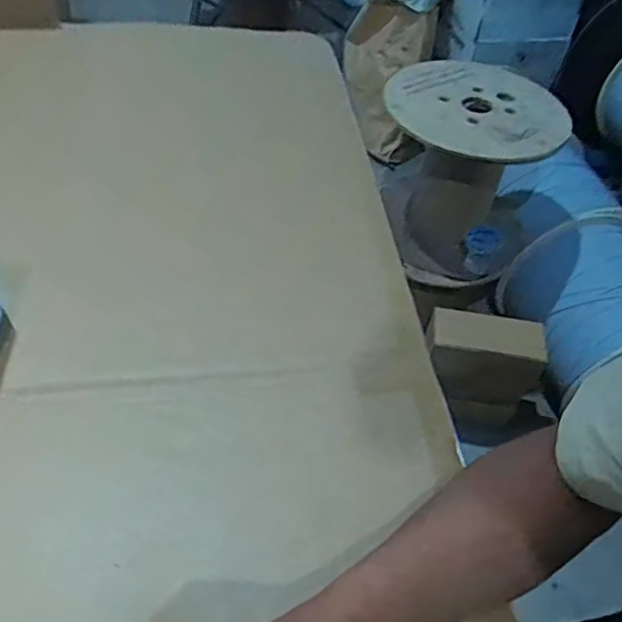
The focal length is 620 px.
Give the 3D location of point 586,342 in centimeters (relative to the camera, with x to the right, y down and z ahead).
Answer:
(51.9, 6.0, 116.6)

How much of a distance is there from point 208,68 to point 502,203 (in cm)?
74.5

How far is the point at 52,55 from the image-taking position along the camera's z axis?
867 mm

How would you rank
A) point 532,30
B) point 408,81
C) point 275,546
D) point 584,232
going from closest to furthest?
point 275,546, point 408,81, point 584,232, point 532,30

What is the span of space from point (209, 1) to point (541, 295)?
144.0 centimetres

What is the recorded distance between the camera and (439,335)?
1133 millimetres

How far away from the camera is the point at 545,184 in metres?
1.421

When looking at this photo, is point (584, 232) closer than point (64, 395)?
No

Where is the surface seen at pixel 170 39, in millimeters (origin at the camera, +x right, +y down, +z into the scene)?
(-210, -406, 925)

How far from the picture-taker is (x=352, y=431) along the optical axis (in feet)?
1.618

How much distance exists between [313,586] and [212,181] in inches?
18.20

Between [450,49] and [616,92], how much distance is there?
22.28 inches

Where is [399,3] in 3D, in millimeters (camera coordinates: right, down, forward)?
(255, -891, 1790)

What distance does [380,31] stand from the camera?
186.5cm

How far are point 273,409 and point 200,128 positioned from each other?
0.510 metres

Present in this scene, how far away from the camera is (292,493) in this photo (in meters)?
0.459

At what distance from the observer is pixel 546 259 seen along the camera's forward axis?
1375mm

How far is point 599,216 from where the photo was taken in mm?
1387

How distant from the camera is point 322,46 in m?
0.868

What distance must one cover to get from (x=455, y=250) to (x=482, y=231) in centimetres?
6.6

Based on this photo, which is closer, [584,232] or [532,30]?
[584,232]

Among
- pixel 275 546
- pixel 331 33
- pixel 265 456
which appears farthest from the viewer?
pixel 331 33

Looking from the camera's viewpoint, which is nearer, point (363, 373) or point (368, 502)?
point (368, 502)
